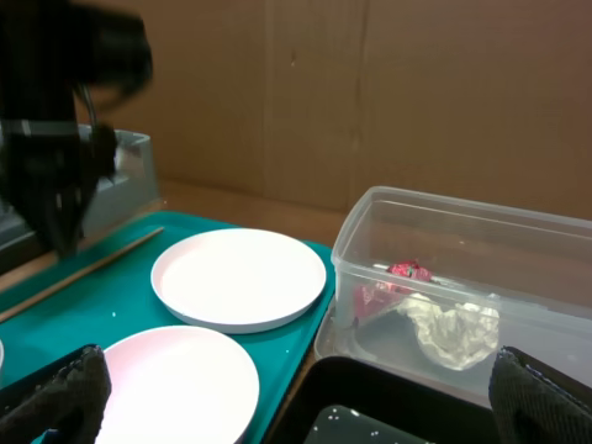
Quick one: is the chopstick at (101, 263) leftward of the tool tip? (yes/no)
yes
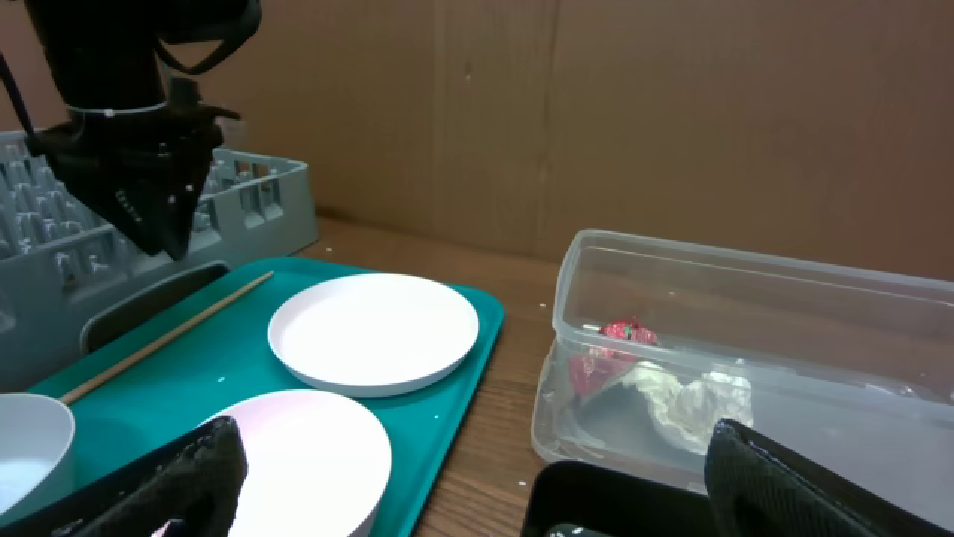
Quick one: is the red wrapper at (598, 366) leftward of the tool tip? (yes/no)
no
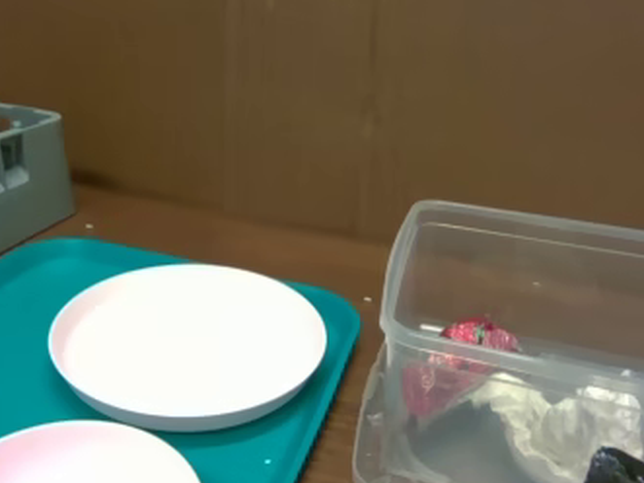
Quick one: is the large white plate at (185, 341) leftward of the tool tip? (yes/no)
yes
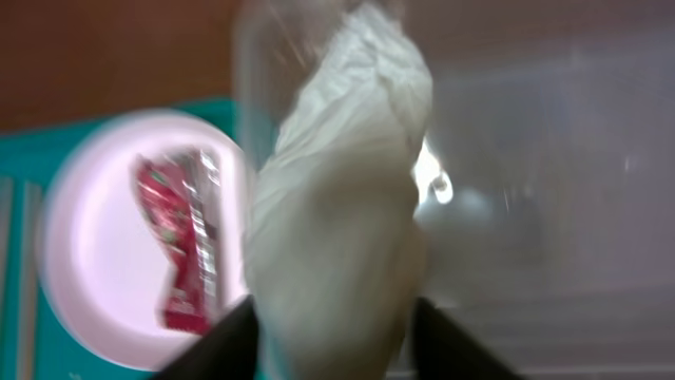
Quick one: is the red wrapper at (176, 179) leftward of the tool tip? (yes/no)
yes
